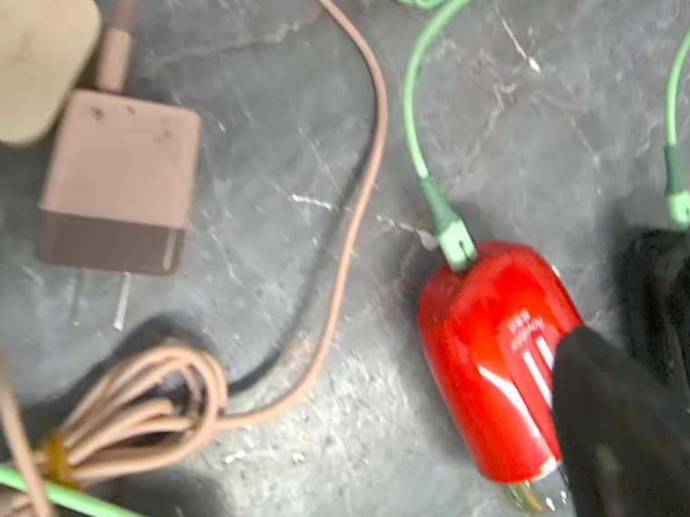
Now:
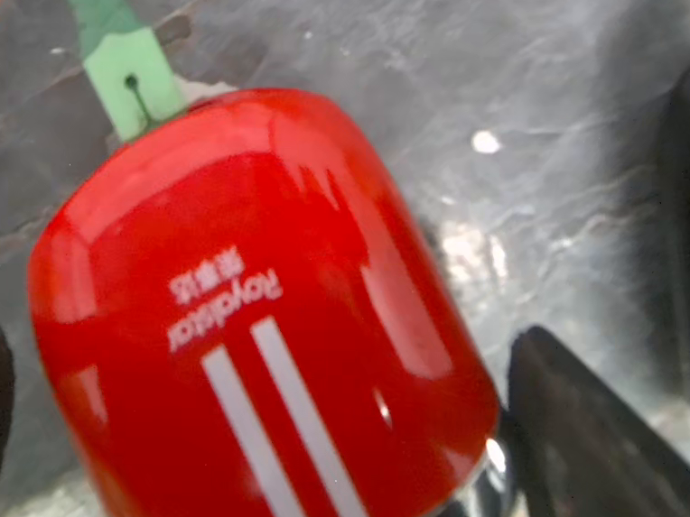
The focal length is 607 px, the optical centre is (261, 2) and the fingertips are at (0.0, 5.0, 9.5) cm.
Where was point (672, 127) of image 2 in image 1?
[631, 267]
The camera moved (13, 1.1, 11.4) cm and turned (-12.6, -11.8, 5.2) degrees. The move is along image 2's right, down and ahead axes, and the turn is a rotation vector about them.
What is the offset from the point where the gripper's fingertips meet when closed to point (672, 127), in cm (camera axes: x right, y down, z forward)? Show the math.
In image 1: (631, 267)
Lens distortion: small
Without the rotation = (631, 267) rotated by (12.6, 11.8, -5.2) degrees = (815, 107)
Parallax in x = 815 - 672 = 143 px
Pixels from centre = 815 - 261 = 554 px
Depth = (focal length * move right - pixels from centre * move ahead) / parallax = (607 * 13 - 554 * 11.4) / 143 = (7891 - 6315.6) / 143 = 1575.4 / 143 = 11.0 cm
Right of the camera ~ 7.5 cm
Down from the camera ~ 2.1 cm
Offset = (right, down, depth) - fingertips = (7.5, 2.1, 11.0) - (0.0, 5.0, 9.5) = (7.5, -2.9, 1.5) cm
Between the fingers? no
